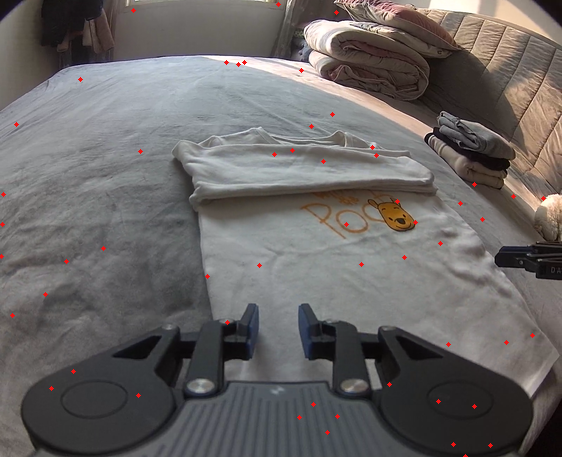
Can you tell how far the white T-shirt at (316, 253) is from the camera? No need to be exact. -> The camera is separated from the white T-shirt at (316, 253) by 23 centimeters.
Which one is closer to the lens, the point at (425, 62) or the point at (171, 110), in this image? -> Of the point at (425, 62) and the point at (171, 110), the shallower in depth is the point at (171, 110).
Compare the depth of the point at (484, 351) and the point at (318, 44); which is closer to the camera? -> Looking at the point at (484, 351) and the point at (318, 44), the camera sits closer to the point at (484, 351).
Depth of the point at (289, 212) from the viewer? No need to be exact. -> Seen from the camera, the point at (289, 212) lies at a depth of 26 centimeters.
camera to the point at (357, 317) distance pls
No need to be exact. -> The point at (357, 317) is at a depth of 19 centimeters.
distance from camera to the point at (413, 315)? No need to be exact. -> In this image, the depth of the point at (413, 315) is roughly 20 centimeters.
